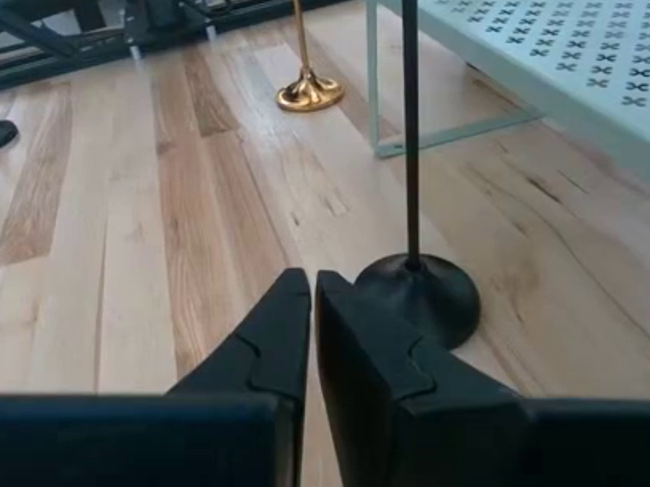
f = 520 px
Could you work out how far sideways the hand must move to line up with the black holder at 416,285? (in cm) A rough figure will do. Answer: Right: 7 centimeters
how far is the black holder at 416,285 in front of gripper along the direction its pointing
(in cm) A rough figure will do. Answer: 14 centimeters
